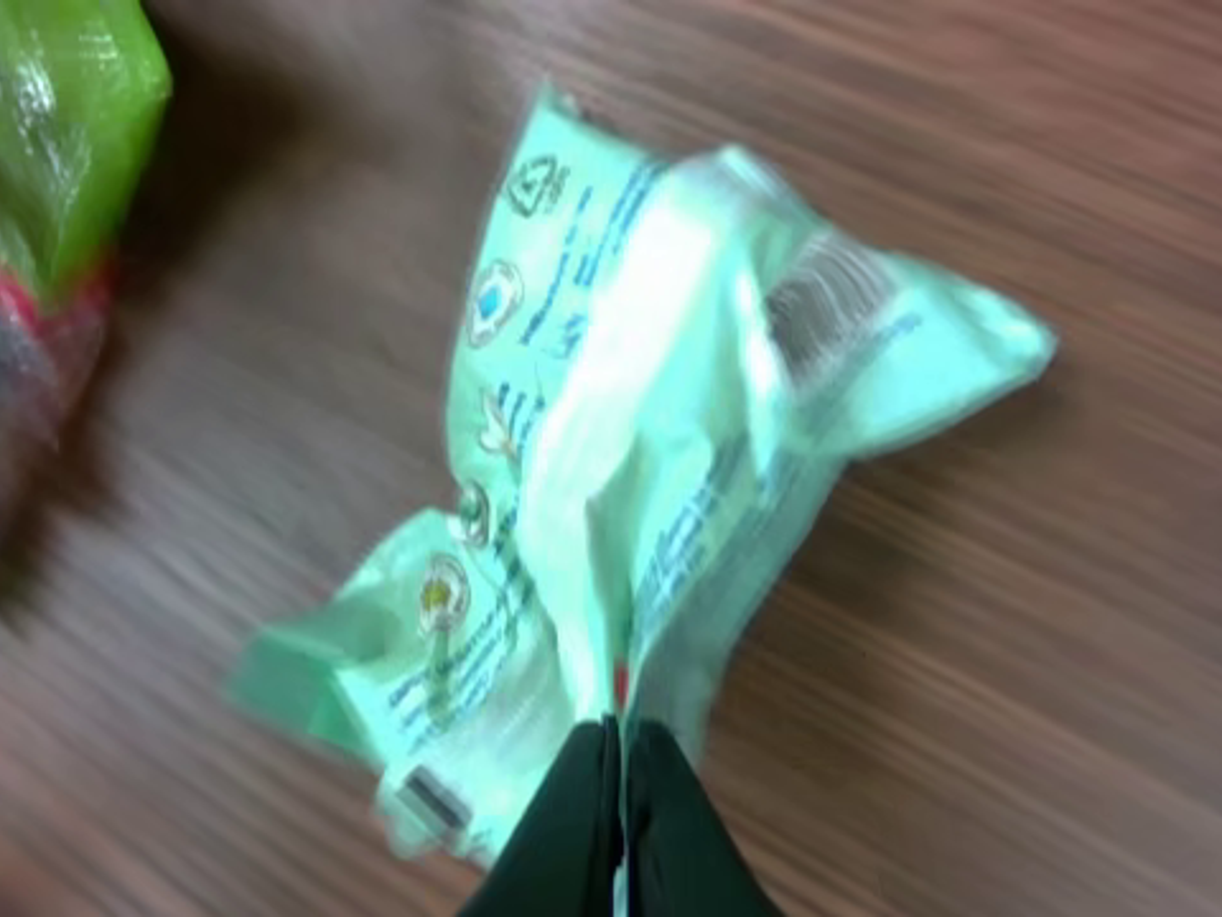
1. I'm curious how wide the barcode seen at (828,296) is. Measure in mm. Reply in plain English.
Around 13 mm across.
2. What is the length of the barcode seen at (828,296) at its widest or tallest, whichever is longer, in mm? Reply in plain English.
Best guess, 19 mm.
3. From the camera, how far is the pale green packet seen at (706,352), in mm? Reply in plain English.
Somewhere near 109 mm.
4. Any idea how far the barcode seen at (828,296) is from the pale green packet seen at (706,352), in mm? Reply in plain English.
Just about 21 mm.
